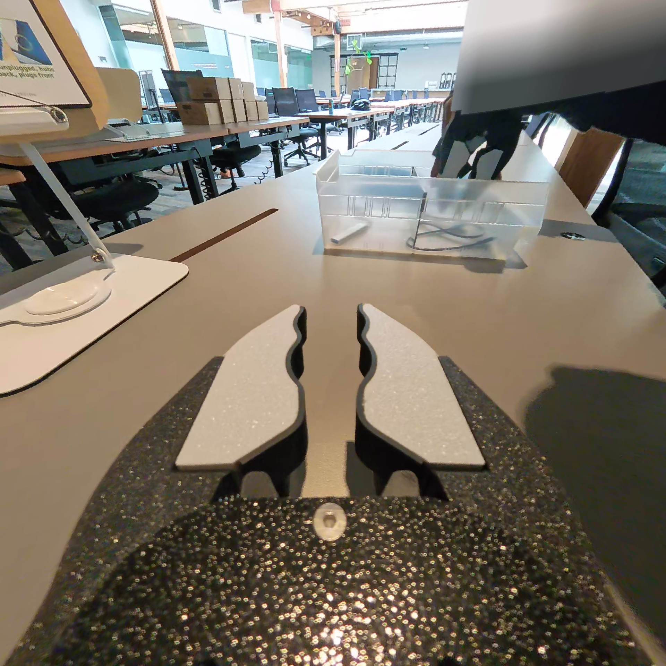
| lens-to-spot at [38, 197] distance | 159 centimeters |
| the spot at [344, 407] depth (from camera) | 21 centimeters |
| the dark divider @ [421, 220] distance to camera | 37 centimeters |
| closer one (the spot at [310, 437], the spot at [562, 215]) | the spot at [310, 437] |
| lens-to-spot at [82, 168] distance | 128 centimeters |
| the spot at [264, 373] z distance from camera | 9 centimeters |
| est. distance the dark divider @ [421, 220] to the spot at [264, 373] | 36 centimeters |
